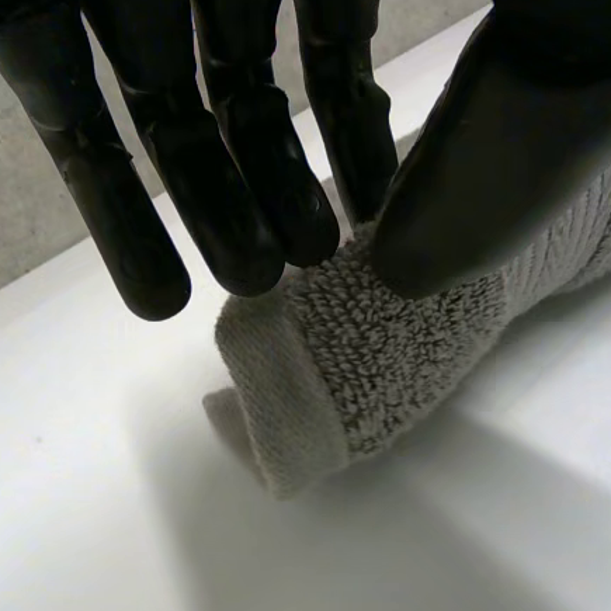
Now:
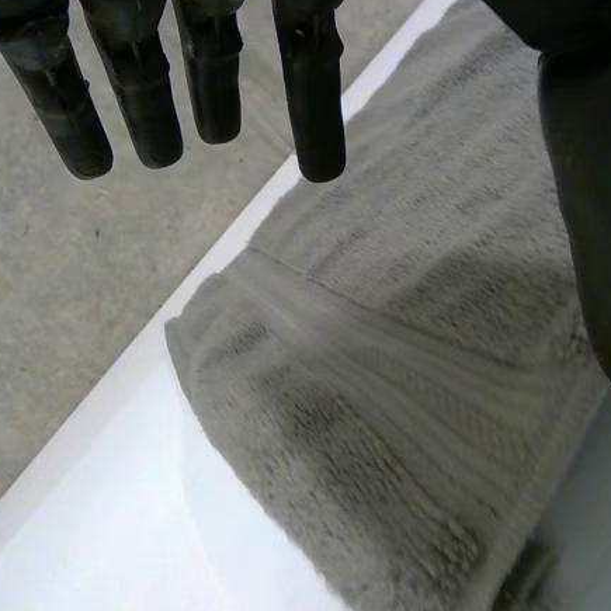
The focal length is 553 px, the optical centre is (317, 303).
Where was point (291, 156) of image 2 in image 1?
hidden
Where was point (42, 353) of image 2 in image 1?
out of view
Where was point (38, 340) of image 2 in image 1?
out of view
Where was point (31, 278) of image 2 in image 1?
out of view
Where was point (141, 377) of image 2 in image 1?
out of view
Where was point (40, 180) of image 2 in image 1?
out of view
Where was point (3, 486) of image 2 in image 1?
out of view
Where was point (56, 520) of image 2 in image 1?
out of view
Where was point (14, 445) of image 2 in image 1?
out of view
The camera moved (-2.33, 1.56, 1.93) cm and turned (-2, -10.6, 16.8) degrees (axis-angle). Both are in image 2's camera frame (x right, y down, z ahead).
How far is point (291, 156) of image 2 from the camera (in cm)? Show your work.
In image 1: hidden, so can't triangulate
Depth by eye ≈ 62.6 cm
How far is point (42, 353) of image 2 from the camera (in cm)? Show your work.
In image 1: out of view, so can't triangulate
Depth by eye ≈ 56.3 cm
